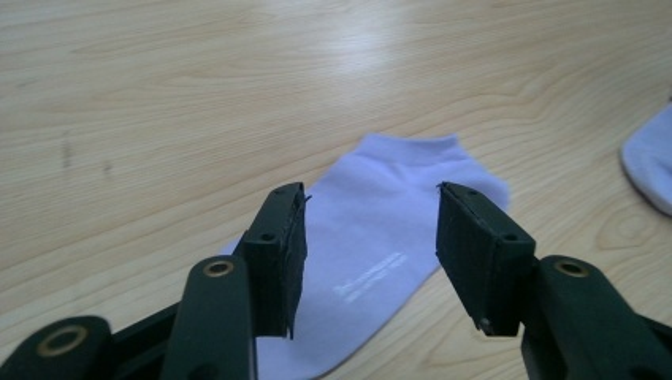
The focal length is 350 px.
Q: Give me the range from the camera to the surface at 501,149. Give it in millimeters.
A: 235 mm.
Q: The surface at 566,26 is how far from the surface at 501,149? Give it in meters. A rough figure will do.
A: 0.19 m.
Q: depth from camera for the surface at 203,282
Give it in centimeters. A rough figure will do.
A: 6 cm.
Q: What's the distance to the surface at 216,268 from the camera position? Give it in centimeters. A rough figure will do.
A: 7 cm.
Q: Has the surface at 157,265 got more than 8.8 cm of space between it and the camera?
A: Yes.
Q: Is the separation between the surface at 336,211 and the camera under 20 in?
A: Yes.
